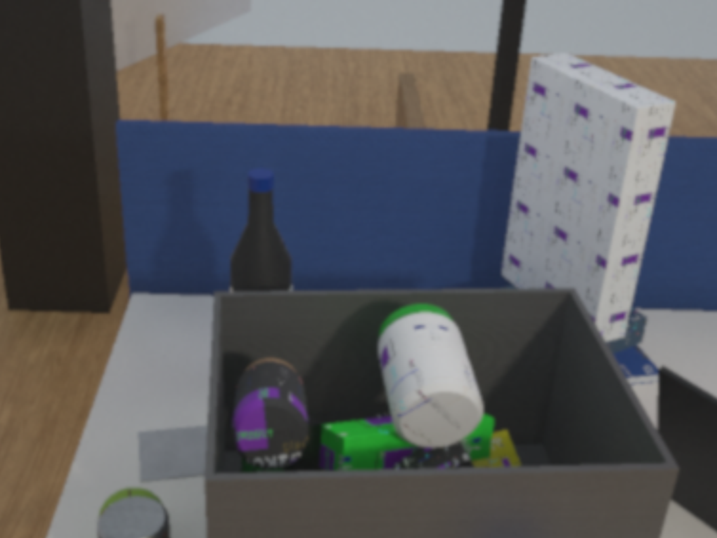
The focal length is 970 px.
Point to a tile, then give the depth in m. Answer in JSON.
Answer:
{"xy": [172, 453], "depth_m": 1.143}

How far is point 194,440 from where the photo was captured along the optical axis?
3.825 feet

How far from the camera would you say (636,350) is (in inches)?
53.82

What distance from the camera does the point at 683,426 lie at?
1029 millimetres

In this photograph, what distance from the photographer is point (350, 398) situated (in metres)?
1.131

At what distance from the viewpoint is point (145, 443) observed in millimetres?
1155

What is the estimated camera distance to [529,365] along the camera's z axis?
1134 millimetres

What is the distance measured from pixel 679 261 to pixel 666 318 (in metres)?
0.089

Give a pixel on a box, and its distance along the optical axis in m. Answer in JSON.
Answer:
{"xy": [584, 185], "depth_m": 1.189}

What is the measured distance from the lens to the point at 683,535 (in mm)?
1077

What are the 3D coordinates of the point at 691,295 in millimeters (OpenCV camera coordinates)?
(508, 41, 1511)

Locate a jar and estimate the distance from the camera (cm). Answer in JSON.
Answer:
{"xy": [271, 415], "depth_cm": 87.1}

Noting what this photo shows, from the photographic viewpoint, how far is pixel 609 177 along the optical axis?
1147 millimetres

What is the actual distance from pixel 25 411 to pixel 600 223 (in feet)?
5.868

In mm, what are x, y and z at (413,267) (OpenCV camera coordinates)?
(83, -3, 1476)
